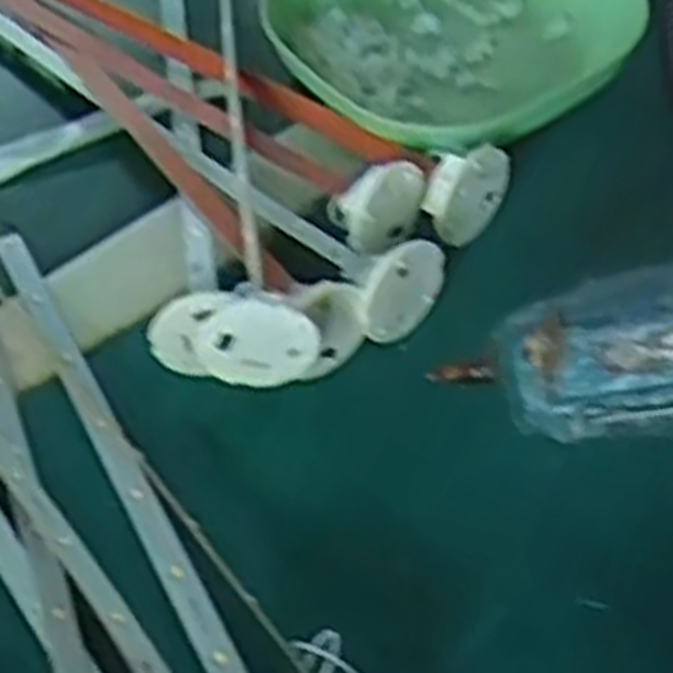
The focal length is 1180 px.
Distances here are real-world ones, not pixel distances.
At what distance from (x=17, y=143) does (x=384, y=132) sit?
0.160 meters

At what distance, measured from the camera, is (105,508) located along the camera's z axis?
0.385m

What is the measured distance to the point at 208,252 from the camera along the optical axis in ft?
1.452

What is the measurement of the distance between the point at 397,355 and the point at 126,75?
7.33 inches

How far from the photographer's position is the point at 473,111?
0.509 meters

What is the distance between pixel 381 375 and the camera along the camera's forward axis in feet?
1.398

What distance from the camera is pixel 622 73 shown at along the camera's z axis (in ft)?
1.595

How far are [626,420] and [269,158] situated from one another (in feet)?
0.645

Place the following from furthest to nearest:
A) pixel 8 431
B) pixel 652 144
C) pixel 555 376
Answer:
pixel 652 144
pixel 8 431
pixel 555 376

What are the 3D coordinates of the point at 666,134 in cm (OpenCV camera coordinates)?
(14.1, -8.6, 50.8)

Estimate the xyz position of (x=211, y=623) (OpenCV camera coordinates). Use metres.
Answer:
(-0.038, 0.087, 0.354)

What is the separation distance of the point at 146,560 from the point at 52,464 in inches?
2.03

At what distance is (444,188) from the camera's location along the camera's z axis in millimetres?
438

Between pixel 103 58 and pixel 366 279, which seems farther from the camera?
pixel 103 58

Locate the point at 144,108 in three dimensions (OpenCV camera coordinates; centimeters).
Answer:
(-8.1, -9.6, 50.6)

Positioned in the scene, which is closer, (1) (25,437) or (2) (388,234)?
(1) (25,437)

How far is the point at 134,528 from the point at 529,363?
138mm

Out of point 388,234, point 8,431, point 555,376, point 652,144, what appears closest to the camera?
point 555,376

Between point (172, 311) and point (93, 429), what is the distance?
0.049m

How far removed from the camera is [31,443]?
15.82 inches

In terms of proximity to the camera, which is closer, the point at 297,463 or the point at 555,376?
the point at 555,376

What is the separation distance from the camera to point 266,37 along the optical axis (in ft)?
1.651

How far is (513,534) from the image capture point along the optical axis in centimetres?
39.0
